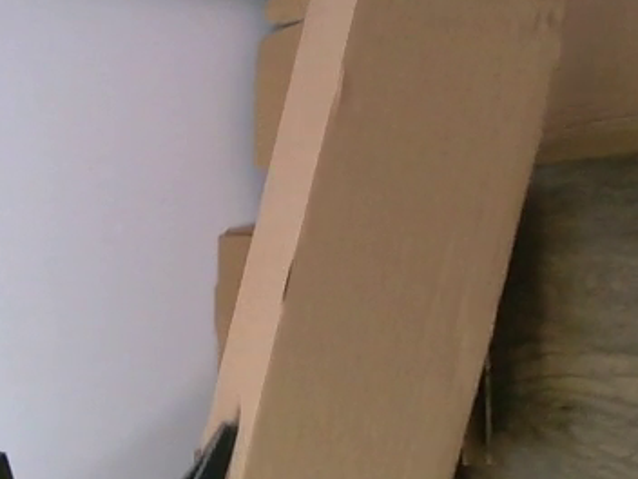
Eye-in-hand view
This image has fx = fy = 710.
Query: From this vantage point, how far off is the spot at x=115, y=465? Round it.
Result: About 79 cm from the camera.
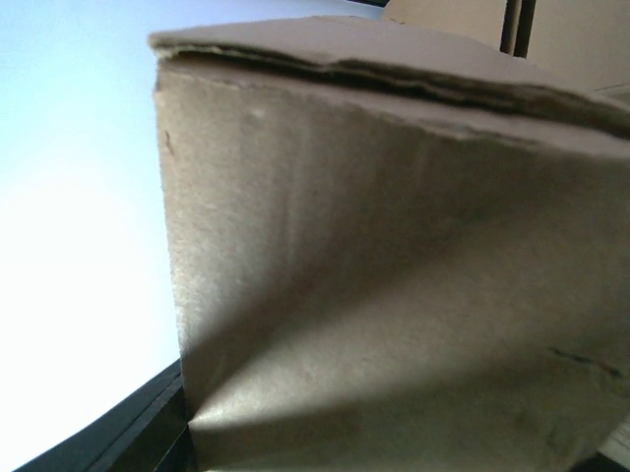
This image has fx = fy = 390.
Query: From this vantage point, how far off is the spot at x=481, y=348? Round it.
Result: About 6 cm from the camera.
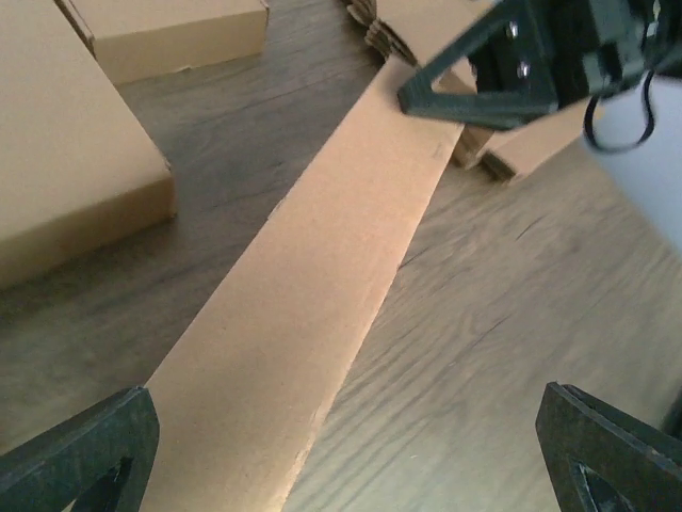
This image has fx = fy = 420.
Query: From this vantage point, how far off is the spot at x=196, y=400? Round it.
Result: About 14 cm from the camera.
